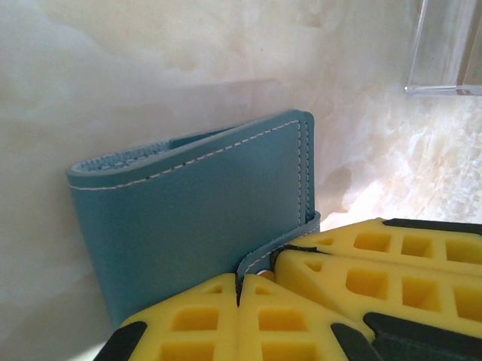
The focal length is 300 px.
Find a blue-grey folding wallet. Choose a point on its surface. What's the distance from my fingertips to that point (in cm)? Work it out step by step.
Where the fingertips would meet: at (238, 290), depth ~ 9.4 cm
Blue-grey folding wallet: at (199, 207), depth ~ 7.9 cm
Ahead = object depth - fingertip depth = 7.9 - 9.4 = -1.5 cm
Right of the fingertips ~ -1.0 cm
Down from the fingertips ~ -2.8 cm
Distance = sqrt(ahead**2 + right**2 + down**2) = sqrt((-1.5)**2 + (-1.0)**2 + (-2.8)**2) = 3.3 cm
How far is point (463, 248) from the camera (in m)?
0.09
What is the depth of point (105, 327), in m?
0.08
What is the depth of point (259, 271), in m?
0.10
